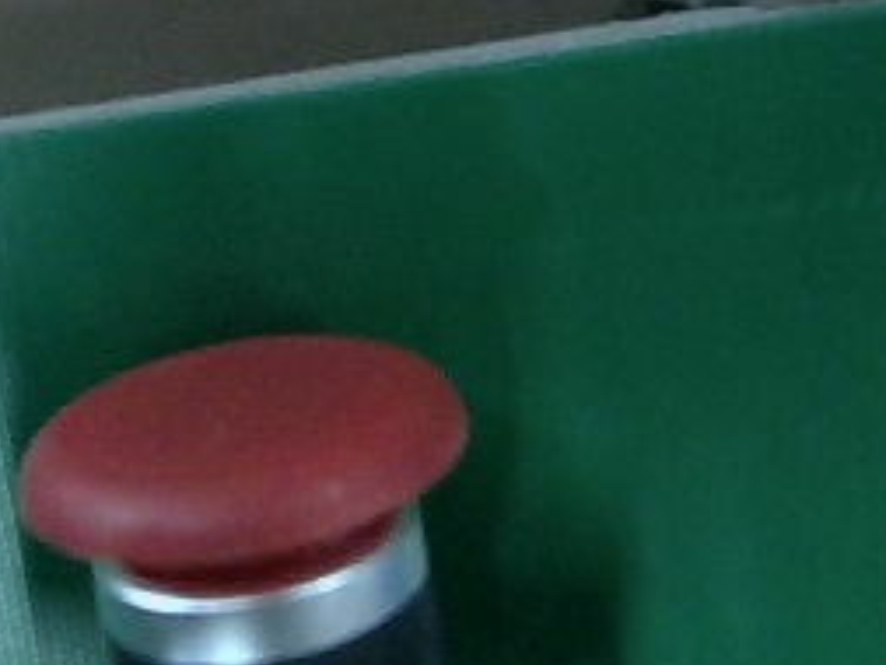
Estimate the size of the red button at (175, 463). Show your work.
True size ≈ 3.9 cm
Edge pixels: (26, 463), (453, 463)
Size in the image = 453 - 26 = 427 px
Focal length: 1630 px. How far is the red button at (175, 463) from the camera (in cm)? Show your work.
Distance = focal length * true size / size in the image = 1630 * 3.9 / 427 = 14.9 cm
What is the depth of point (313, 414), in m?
0.146
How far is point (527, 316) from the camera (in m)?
0.161
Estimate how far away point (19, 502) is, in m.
0.166
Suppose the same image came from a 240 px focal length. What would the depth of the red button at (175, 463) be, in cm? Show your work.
Distance = focal length * true size / size in the image = 240 * 3.9 / 427 = 2.2 cm
